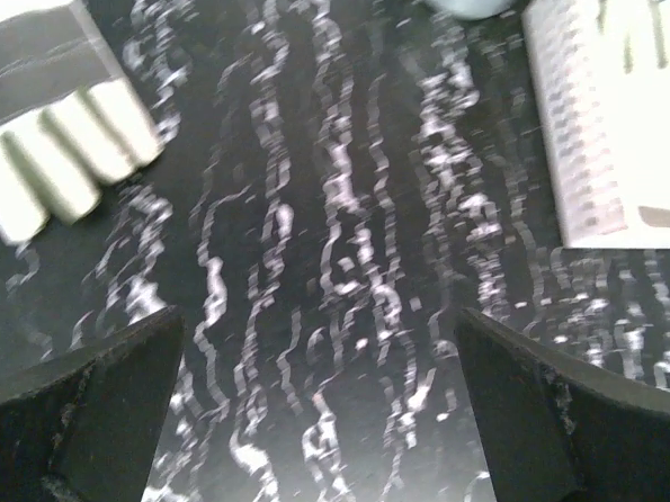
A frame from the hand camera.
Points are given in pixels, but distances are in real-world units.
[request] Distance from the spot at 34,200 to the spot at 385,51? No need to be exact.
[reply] I'd say 34 cm.
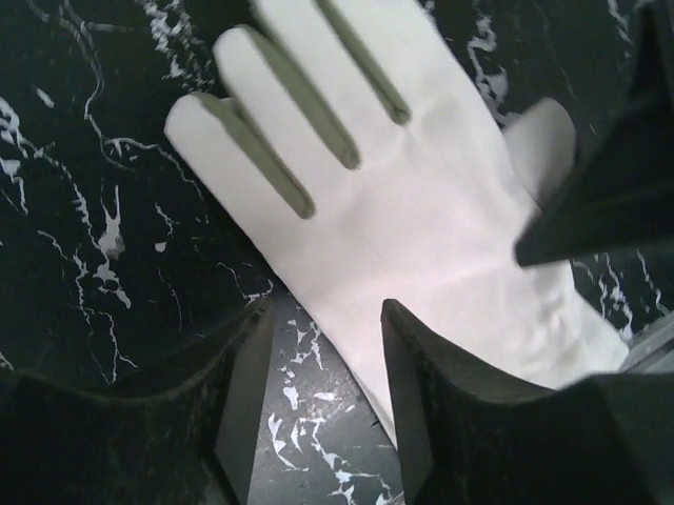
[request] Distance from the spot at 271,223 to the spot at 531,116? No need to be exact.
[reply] I'd say 16 cm.
